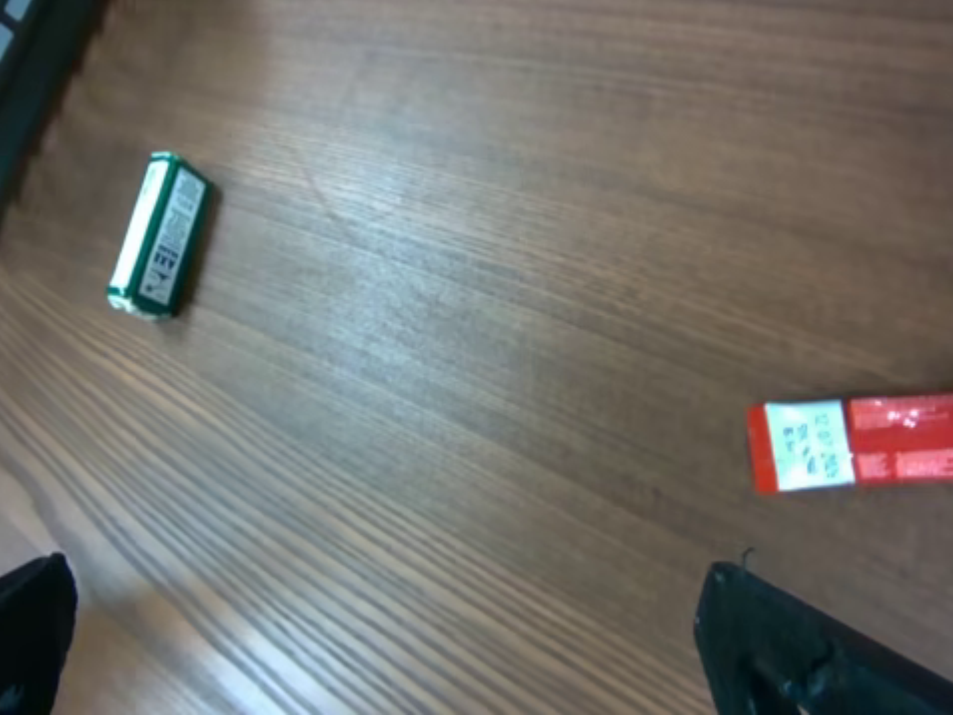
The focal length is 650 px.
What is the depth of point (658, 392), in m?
0.276
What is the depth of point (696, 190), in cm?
28.9
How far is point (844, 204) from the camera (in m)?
0.262
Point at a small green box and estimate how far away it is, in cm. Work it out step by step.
Pixel: (154, 262)
Edge pixels: (137, 313), (187, 164)
Apparent size = √((187 − 137)² + (313 − 164)²) = 157 px
Actual size ≈ 9.9 cm
Distance = focal length × actual size ÷ apparent size = 650 × 9.9 ÷ 157 = 41.0 cm
